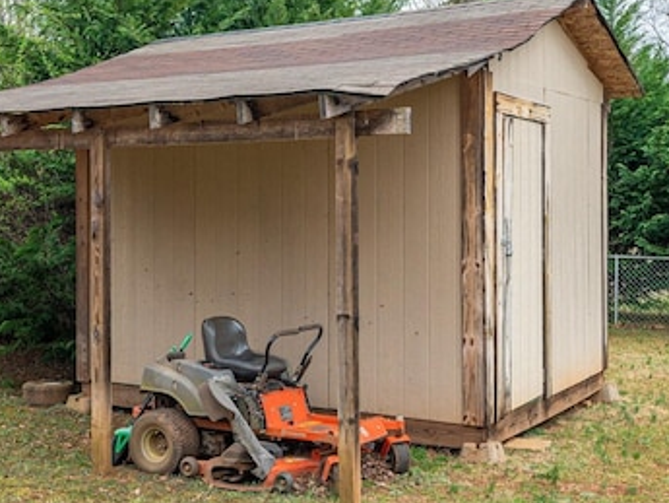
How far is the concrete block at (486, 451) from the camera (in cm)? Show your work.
Endpoints: (460, 452), (505, 452)
Actual size ≈ 26.5 cm
Size in pixels = 505 - 460 = 45 px
Focal length ≈ 1010 px
Distance from the camera = focal length * actual size / size in pixels = 1010 * 26.5 / 45 = 594.8 cm
